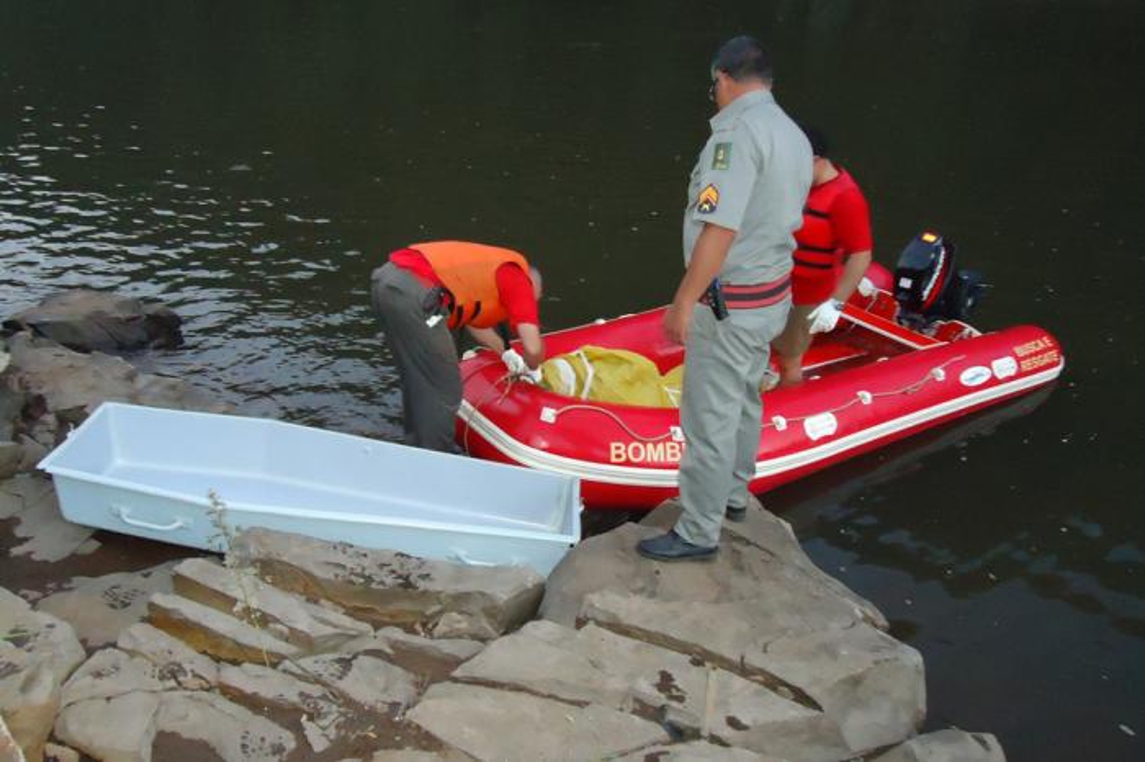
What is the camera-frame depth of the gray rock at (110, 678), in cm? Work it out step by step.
Edges: (60, 702), (172, 683)
Real size across the view ≈ 35.7 cm
Apparent size = √((172 - 60)² + (702 - 683)²) = 114 px
Focal length ≈ 1080 px
Distance = focal length × real size / apparent size = 1080 × 35.7 / 114 = 338.2 cm
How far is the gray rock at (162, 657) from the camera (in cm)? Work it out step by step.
Edges: (122, 630), (214, 687)
Real size across the view ≈ 35.3 cm
Apparent size = √((214 - 122)² + (687 - 630)²) = 108 px
Distance = focal length × real size / apparent size = 1080 × 35.3 / 108 = 353.0 cm
